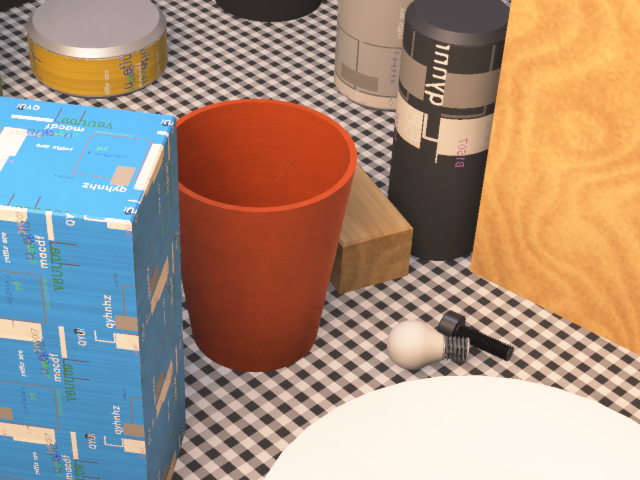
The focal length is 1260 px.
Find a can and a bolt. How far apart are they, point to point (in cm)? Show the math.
Can: pixel (97, 46), depth ≈ 74.3 cm
Bolt: pixel (476, 339), depth ≈ 59.5 cm
Difference across the image ≈ 26.2 cm
Depth difference = 74.3 - 59.5 = 14.8 cm
Straight-line distance = √(difference across the image² + depth difference²) = √(26.2² + 14.8²) = 30.1 cm
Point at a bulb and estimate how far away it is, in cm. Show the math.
Pixel: (423, 345)
Edges: (387, 345), (468, 345)
Apparent size = 468 - 387 = 81 px
Actual size ≈ 3.8 cm
Depth = focal length · actual size / apparent size = 1260 · 3.8 / 81 = 59.1 cm
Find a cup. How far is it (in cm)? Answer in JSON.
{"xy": [254, 251], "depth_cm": 52.7}
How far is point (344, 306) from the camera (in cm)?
62.4
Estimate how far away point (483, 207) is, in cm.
62.2
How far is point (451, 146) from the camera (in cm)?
60.5
